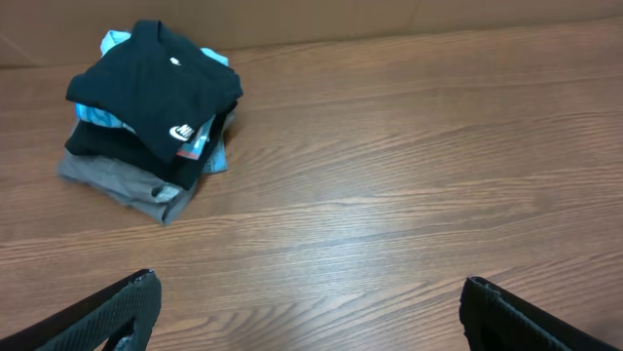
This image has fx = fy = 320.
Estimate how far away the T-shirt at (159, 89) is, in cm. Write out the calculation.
Actual size ≈ 16.0 cm
Opposite edges: (105, 54), (207, 120)
Size in the image = sqrt((207 - 105)^2 + (120 - 54)^2) = 121 px
Distance from the camera = focal length * actual size / size in the image = 320 * 16.0 / 121 = 42.3 cm
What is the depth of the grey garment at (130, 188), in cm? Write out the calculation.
Actual size ≈ 21.2 cm
Opposite edges: (58, 167), (185, 205)
Size in the image = sqrt((185 - 58)^2 + (205 - 167)^2) = 133 px
Distance from the camera = focal length * actual size / size in the image = 320 * 21.2 / 133 = 51.0 cm
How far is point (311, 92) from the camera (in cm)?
66.4
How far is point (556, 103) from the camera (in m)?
0.683
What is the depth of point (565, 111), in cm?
67.6
